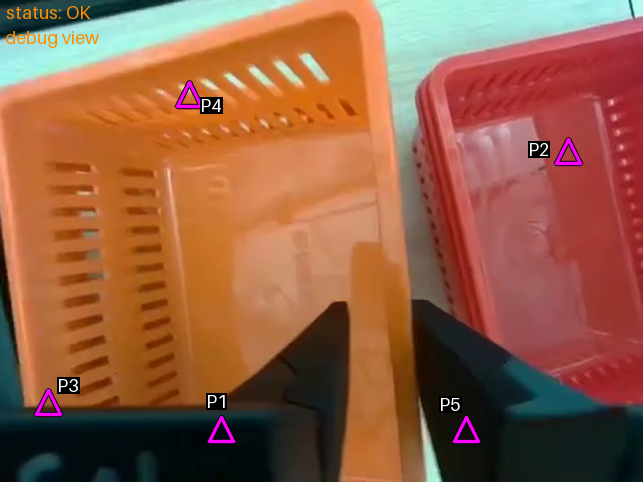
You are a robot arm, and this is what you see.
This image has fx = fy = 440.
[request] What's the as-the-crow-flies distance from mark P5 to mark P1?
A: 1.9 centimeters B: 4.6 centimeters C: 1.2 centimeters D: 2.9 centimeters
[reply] B
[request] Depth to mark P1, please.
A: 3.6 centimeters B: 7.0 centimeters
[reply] A
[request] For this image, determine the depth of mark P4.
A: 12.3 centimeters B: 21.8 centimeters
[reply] A
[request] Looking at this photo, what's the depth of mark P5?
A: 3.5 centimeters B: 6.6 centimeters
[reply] B
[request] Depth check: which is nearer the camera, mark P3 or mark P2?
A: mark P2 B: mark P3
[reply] B
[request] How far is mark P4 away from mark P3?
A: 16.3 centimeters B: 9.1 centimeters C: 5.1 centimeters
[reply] B
